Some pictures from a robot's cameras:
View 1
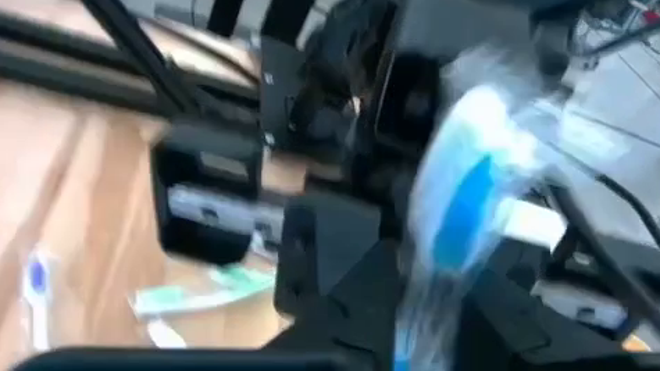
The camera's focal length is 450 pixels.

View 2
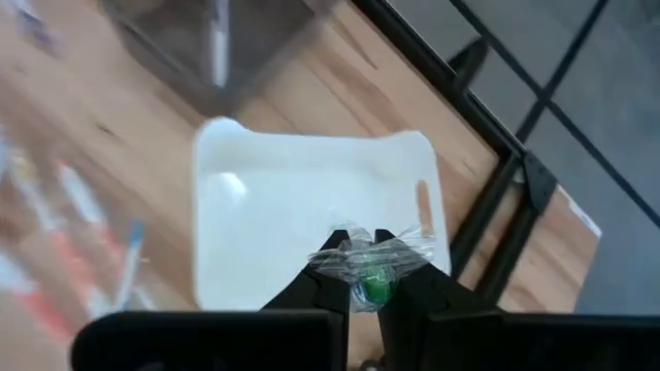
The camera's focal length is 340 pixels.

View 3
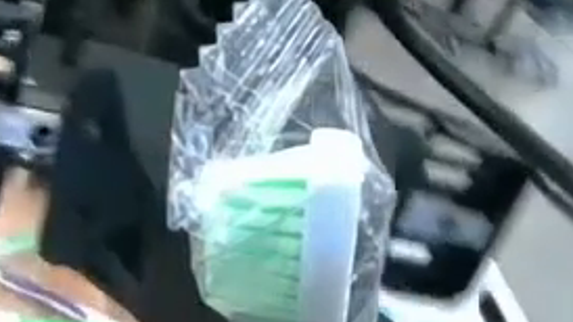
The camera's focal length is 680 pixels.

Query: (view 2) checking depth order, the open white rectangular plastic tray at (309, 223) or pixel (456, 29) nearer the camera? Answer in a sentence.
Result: That would be the open white rectangular plastic tray at (309, 223).
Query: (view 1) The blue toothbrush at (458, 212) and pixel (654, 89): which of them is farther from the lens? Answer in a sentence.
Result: The more distant is pixel (654, 89).
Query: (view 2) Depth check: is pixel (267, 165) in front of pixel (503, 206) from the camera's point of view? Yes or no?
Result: Yes
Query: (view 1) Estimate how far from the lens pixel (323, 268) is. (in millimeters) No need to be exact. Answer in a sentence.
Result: Its depth is about 139 mm.
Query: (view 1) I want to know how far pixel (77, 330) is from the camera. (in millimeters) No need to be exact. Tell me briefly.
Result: Close to 312 mm.
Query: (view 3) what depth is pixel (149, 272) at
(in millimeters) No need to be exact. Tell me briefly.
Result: Roughly 138 mm from the viewpoint.
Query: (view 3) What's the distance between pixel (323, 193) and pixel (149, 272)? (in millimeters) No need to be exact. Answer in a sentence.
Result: I get 68 mm.
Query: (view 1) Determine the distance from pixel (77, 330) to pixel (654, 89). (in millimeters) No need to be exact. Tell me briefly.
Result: Roughly 6048 mm in a straight line.
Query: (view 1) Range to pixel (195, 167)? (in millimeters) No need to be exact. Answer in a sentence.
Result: Pixel (195, 167) sits about 167 mm away.
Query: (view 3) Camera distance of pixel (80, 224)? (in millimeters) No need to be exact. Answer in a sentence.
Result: It's roughly 161 mm from the lens.
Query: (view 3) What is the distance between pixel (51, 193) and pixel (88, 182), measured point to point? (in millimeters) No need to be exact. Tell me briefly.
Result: 13 mm or so.
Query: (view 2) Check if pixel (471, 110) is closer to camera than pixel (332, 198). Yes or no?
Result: No
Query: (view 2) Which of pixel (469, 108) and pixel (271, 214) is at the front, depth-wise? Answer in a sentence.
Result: It's pixel (271, 214).
